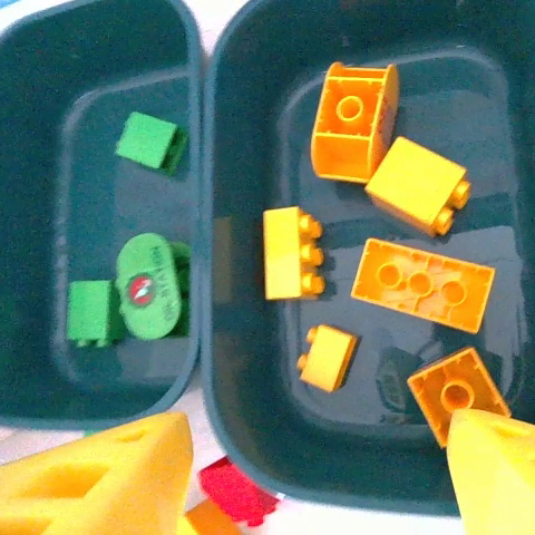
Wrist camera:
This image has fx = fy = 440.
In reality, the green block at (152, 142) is 4.3 centimetres wide.
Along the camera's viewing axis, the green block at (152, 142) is 28.8 centimetres out.
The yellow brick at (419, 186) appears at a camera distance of 21.3 centimetres.
